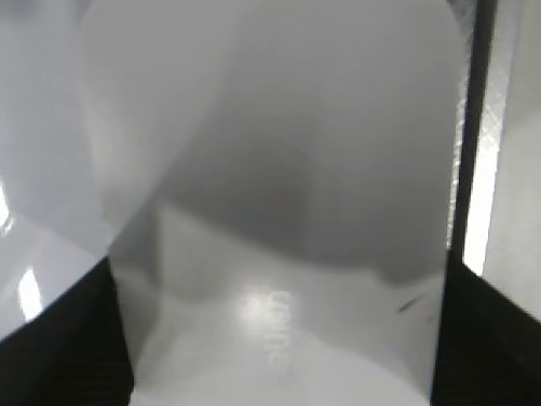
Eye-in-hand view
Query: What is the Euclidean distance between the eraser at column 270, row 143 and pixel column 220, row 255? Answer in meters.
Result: roughly 0.023 meters
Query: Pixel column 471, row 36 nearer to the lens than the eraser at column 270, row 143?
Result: no
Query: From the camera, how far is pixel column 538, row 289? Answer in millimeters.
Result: It's about 147 millimeters away.
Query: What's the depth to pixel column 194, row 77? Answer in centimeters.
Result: Around 8.2 centimeters.
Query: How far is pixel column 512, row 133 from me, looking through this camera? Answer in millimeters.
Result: It's roughly 124 millimeters from the lens.
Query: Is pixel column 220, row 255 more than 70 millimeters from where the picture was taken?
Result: yes
